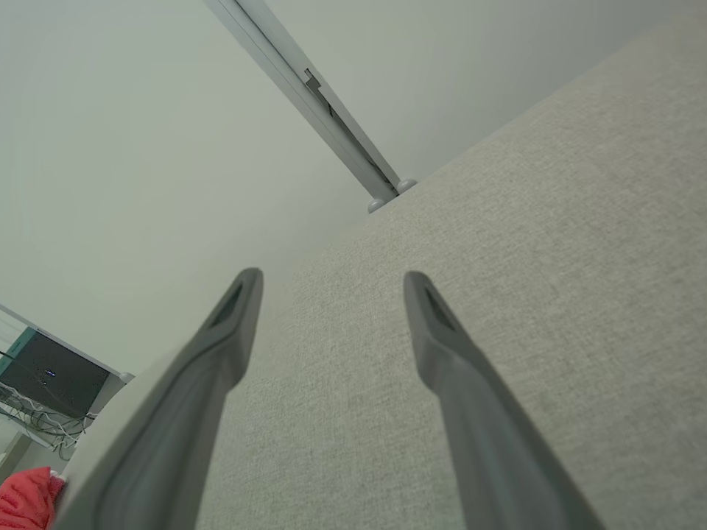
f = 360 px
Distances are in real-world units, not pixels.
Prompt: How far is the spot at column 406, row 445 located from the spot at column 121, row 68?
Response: They're about 70.0 cm apart.

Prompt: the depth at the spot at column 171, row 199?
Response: About 71.4 cm from the camera.

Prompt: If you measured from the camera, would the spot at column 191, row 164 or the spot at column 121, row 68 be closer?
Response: It looks like the spot at column 121, row 68 is nearer.

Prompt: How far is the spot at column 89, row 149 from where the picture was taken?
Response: Estimated at 65.0 cm.

